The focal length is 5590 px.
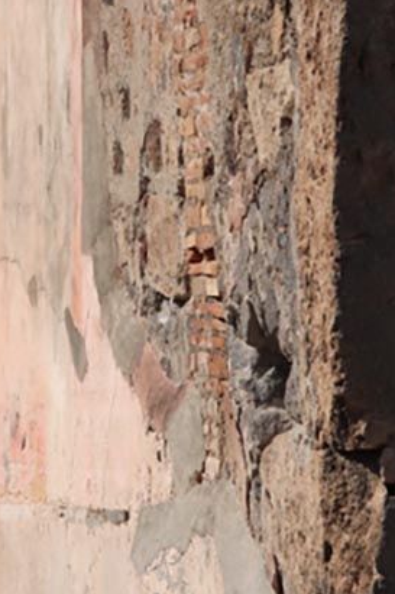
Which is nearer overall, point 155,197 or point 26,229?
point 155,197

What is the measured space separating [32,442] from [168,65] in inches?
100

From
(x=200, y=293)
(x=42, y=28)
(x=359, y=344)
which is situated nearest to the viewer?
(x=359, y=344)

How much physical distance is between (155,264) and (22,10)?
8.47ft

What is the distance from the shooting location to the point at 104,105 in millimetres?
12590

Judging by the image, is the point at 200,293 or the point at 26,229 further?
the point at 26,229

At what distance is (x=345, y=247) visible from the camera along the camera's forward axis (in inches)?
366

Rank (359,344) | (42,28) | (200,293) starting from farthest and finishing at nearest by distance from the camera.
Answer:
(42,28), (200,293), (359,344)

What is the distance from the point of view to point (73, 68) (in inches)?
518

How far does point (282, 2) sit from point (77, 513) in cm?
327

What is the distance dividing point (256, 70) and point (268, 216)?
277 mm

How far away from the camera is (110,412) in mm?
12429

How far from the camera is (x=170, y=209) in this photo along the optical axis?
11.6m

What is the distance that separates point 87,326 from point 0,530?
73.4 inches

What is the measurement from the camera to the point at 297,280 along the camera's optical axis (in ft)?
31.9

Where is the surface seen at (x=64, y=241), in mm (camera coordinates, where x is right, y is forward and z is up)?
(-318, 13332, 133)

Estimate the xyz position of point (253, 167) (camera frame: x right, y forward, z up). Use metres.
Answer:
(0.10, 10.28, 0.24)

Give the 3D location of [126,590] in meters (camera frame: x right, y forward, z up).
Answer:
(-0.15, 12.03, -0.63)

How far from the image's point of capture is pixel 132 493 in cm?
1202

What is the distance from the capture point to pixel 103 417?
12.5 metres

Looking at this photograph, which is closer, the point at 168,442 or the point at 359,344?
the point at 359,344

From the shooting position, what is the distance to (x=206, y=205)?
11102 millimetres

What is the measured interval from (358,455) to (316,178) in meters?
0.48
